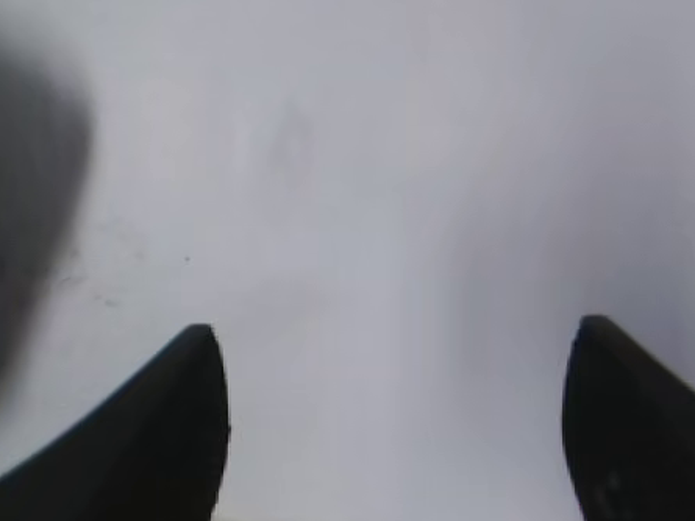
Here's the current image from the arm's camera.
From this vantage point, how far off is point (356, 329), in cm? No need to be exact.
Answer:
34
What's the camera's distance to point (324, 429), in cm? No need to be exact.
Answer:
35
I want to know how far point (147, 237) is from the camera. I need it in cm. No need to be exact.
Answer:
34
